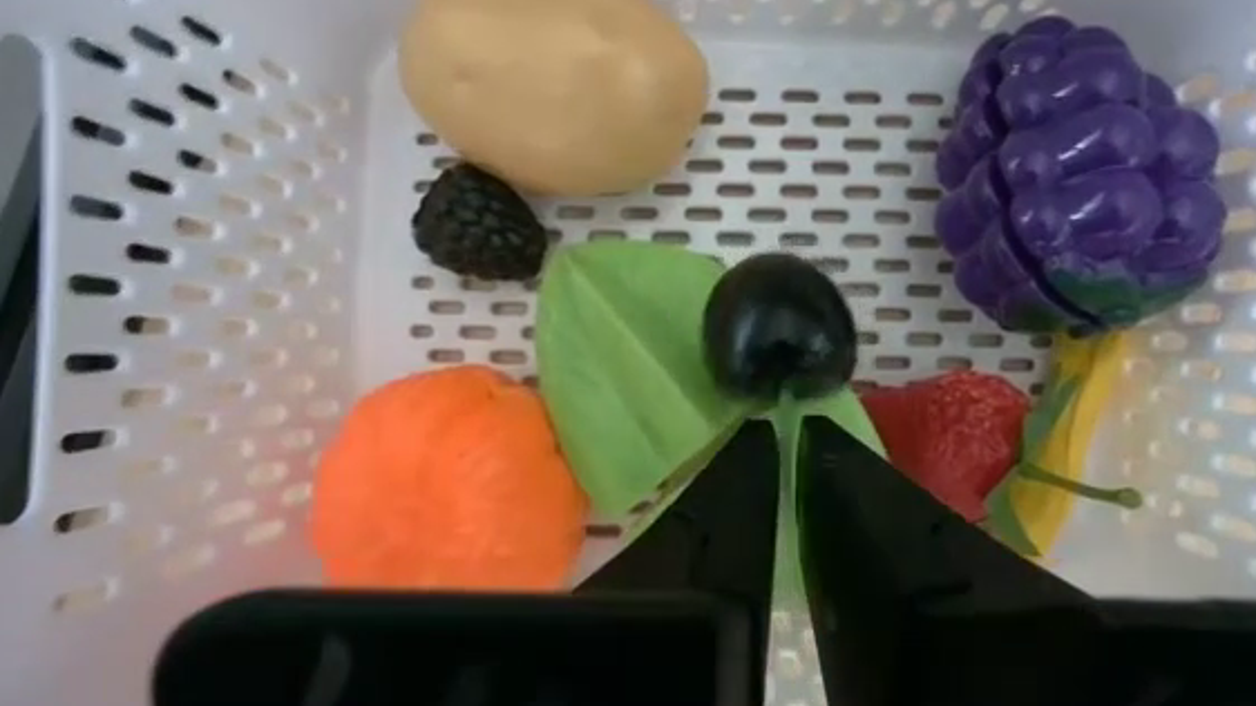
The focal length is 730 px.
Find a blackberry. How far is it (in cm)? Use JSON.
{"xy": [477, 222], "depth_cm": 14.3}
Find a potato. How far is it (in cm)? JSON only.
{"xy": [555, 79], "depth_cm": 12.5}
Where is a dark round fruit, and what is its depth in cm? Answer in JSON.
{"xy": [778, 383], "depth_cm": 10.9}
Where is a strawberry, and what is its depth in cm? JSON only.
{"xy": [950, 434], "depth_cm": 13.9}
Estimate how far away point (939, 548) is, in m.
0.067
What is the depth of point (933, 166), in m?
0.161
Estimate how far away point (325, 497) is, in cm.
11.5
